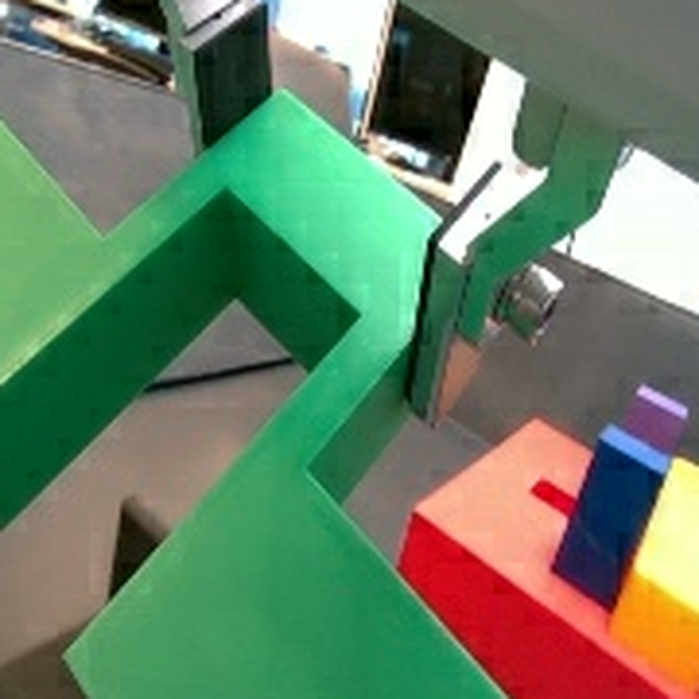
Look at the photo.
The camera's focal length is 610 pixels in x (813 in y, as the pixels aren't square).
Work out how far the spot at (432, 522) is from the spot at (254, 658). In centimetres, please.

22.2

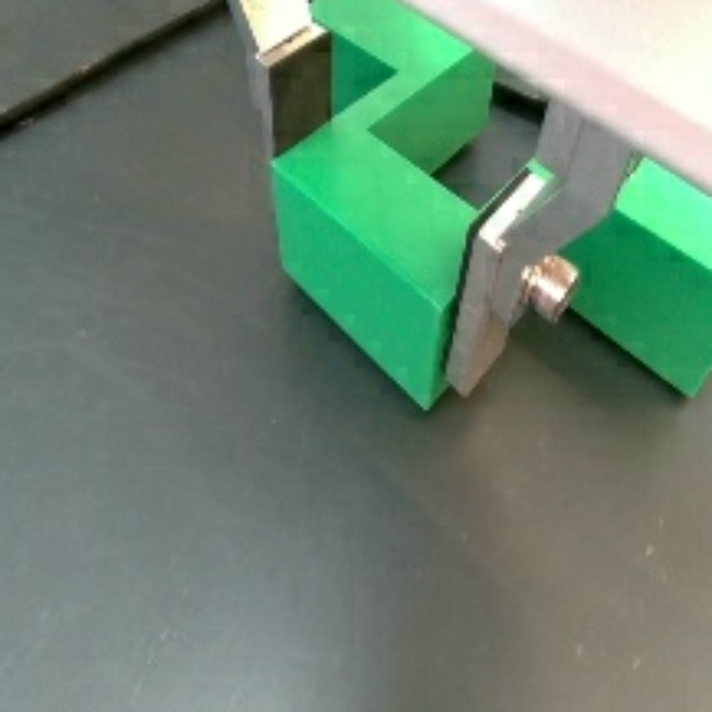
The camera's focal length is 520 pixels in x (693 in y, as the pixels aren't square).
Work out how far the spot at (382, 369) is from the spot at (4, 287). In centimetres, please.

12.8

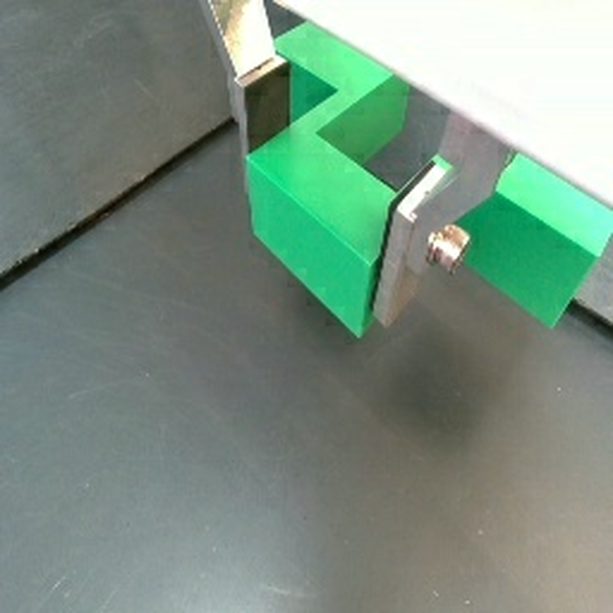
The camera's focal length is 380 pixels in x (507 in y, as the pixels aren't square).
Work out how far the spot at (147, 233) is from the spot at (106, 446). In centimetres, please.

11.3

